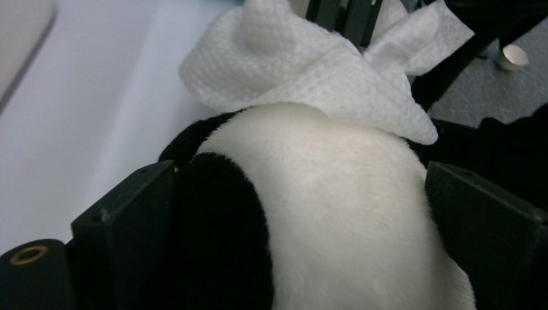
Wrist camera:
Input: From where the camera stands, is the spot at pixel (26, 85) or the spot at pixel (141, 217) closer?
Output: The spot at pixel (141, 217).
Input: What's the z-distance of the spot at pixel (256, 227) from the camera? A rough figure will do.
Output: 0.08 m.
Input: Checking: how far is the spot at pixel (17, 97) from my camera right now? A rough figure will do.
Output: 0.23 m.
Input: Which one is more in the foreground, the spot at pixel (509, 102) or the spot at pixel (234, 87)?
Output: The spot at pixel (234, 87).
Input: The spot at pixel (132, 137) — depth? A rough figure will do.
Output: 0.23 m.
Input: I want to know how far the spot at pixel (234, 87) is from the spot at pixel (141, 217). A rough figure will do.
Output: 0.07 m.
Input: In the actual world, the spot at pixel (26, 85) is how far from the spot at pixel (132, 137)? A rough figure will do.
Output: 0.10 m.
